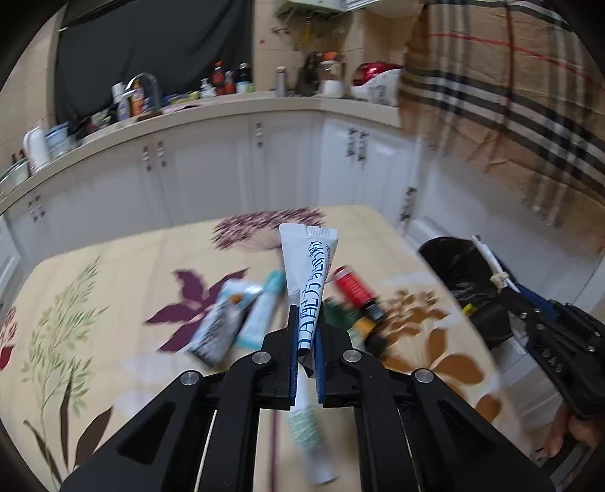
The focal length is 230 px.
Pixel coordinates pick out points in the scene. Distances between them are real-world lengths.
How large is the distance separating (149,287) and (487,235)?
669mm

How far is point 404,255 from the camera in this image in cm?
29.2

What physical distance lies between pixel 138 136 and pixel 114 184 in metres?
0.247

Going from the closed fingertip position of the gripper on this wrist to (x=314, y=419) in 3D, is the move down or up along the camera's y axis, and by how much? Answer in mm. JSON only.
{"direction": "down", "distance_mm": 86}

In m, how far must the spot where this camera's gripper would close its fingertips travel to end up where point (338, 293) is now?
0.119

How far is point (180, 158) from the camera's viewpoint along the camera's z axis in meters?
0.841

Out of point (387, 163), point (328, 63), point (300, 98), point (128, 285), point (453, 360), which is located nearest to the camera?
point (453, 360)

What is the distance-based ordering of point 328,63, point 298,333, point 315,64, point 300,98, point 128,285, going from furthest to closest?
point 315,64, point 328,63, point 300,98, point 128,285, point 298,333

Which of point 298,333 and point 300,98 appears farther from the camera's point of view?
point 300,98

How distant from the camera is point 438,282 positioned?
252mm

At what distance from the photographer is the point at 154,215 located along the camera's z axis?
929 millimetres

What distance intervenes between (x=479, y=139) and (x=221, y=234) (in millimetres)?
526

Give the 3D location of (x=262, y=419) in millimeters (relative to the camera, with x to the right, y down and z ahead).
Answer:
(-33, 126, 142)

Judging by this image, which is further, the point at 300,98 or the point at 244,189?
the point at 244,189

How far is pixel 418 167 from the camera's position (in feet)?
1.948

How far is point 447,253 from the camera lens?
469 millimetres

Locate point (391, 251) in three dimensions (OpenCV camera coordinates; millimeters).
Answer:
(115, -4, 298)

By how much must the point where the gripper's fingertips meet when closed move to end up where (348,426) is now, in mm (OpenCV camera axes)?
(33, 96, 7)

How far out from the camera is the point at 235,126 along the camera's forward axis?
86.3 cm

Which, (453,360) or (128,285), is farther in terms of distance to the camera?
(128,285)

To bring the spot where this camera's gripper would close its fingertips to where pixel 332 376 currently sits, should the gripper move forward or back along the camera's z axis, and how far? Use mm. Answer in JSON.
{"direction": "back", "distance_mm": 62}

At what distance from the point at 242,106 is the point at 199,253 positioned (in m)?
0.809

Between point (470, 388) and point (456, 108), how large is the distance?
1.739 feet

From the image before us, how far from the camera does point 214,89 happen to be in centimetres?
113.4

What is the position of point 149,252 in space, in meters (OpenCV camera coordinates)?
(-0.232, -0.002, 0.289)

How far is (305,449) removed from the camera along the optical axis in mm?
117

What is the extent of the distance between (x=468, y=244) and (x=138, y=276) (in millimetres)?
640
